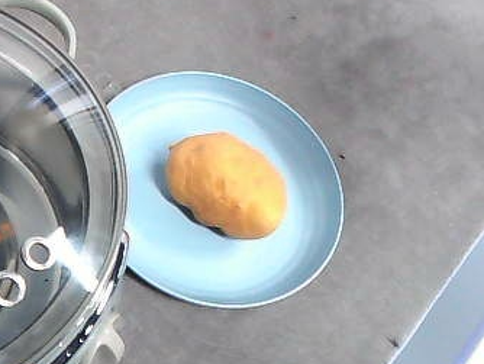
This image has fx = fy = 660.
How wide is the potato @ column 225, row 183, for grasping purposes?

Maybe 6.4 cm.

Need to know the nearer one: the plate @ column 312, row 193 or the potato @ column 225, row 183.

The potato is in front.

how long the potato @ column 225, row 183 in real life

Somewhere around 9.4 cm.

